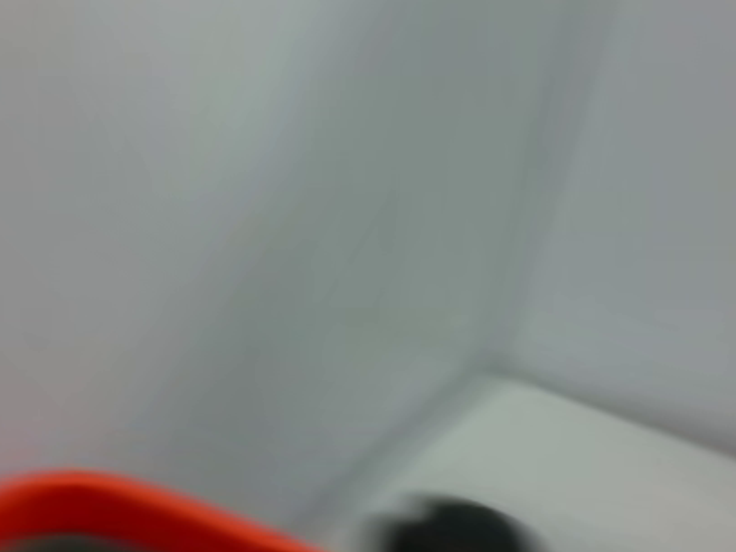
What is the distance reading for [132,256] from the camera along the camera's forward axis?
0.500m

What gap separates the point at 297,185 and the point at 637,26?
31.4 cm

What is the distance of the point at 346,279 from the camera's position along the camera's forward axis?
67.7 centimetres

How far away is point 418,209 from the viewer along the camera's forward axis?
722mm

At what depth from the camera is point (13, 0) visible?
15.31 inches

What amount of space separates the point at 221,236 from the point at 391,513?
10.32 inches

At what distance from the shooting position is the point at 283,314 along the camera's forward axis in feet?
2.076

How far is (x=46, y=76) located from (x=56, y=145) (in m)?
0.030

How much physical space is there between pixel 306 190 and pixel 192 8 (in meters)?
0.160

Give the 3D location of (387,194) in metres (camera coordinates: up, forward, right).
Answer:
(0.051, 0.686, 0.012)

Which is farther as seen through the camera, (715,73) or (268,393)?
(715,73)

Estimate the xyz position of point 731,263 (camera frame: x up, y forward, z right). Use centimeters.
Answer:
(0.9, 81.6, 26.0)

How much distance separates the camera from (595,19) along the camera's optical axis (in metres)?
0.796

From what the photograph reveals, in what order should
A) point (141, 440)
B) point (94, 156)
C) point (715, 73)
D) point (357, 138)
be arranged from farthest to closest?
point (715, 73) > point (357, 138) > point (141, 440) > point (94, 156)

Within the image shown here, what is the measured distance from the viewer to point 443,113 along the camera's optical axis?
0.712m

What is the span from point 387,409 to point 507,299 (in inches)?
6.68

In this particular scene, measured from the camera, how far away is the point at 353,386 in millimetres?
724

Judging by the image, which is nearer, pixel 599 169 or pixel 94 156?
pixel 94 156

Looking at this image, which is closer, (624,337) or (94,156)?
(94,156)

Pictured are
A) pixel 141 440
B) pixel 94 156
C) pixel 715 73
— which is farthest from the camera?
pixel 715 73

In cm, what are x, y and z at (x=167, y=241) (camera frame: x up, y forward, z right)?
(1.6, 52.0, -9.6)

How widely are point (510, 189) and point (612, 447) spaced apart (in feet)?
0.686

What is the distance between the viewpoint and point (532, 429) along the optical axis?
0.844 meters
